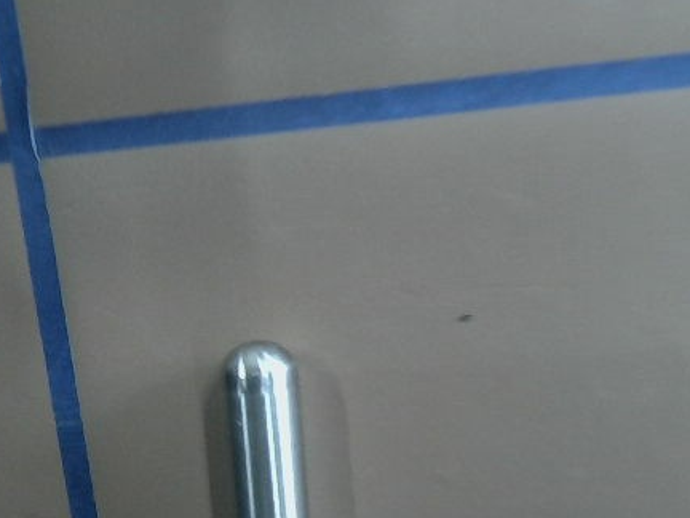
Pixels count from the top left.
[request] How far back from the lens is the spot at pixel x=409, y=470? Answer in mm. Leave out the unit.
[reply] 237
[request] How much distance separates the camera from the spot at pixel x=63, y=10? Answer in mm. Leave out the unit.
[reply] 237
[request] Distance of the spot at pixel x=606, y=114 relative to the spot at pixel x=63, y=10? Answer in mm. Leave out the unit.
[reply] 167
